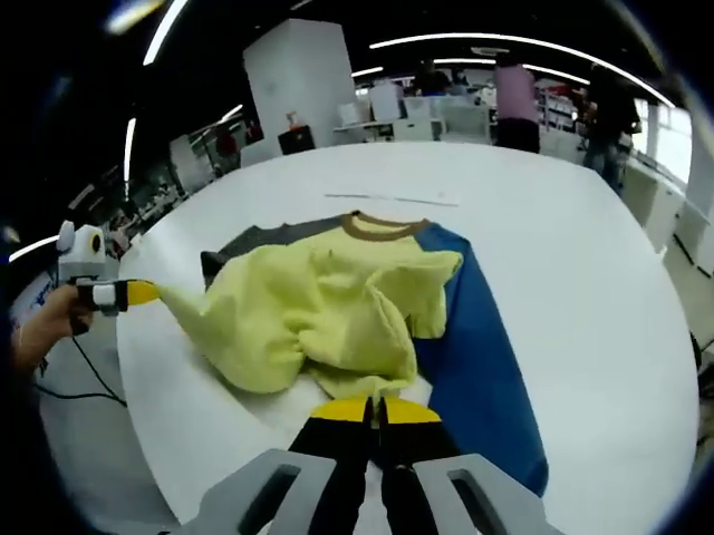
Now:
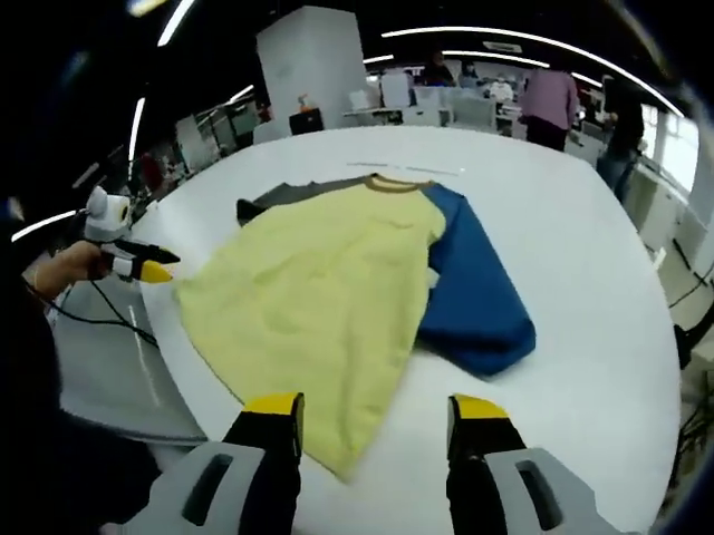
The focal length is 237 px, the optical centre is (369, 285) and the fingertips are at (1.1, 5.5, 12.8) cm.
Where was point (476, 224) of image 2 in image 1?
[479, 277]
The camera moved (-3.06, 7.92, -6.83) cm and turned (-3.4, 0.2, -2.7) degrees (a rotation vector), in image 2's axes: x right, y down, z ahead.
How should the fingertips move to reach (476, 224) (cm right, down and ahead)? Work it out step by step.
Match in image 1: (479, 277)
Lens distortion: too large to triangulate
Estimated depth ≈ 28.4 cm
Right of the camera ≈ 14.2 cm
Down from the camera ≈ -8.1 cm
From the fingertips = (right, down, depth) − fingertips = (14.2, -8.1, 28.4) − (1.1, 5.5, 12.8) = (13.1, -13.6, 15.6) cm
Would the fingertips close on that exact spot? no
